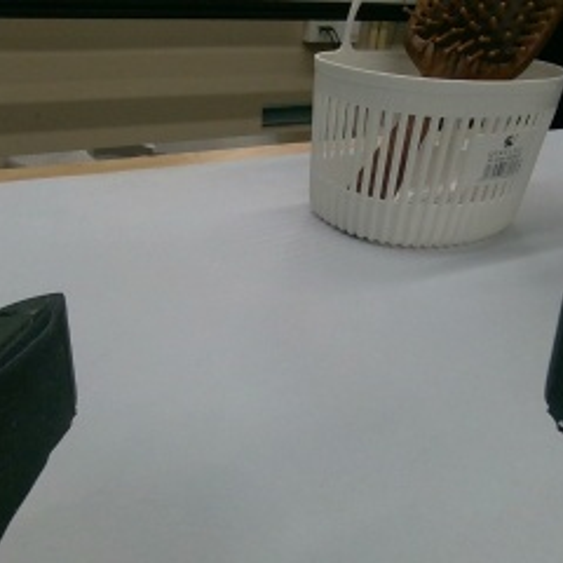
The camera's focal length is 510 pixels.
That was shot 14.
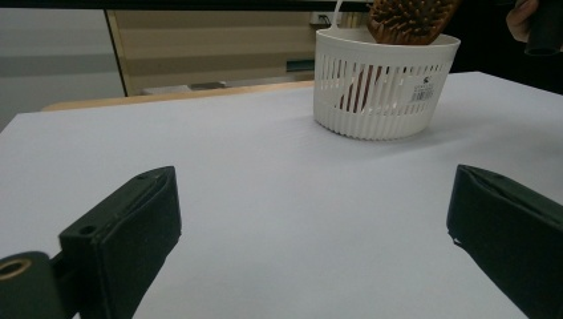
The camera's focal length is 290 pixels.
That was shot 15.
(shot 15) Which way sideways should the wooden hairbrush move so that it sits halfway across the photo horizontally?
left
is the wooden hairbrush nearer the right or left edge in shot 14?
right
